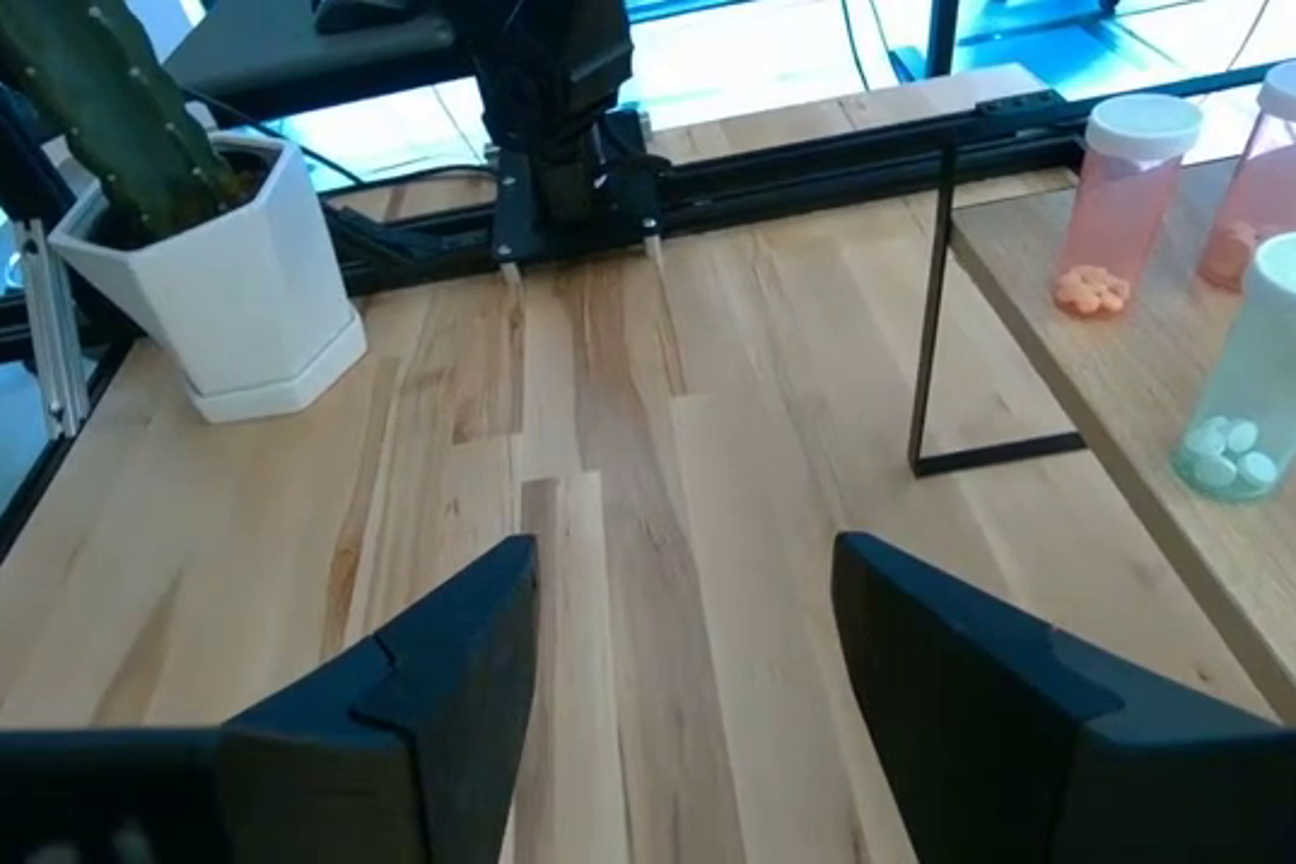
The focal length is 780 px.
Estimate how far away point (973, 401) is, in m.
0.424
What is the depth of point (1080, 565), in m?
0.345
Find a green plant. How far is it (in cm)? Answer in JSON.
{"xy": [121, 117], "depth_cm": 39.6}
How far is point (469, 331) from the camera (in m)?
0.548
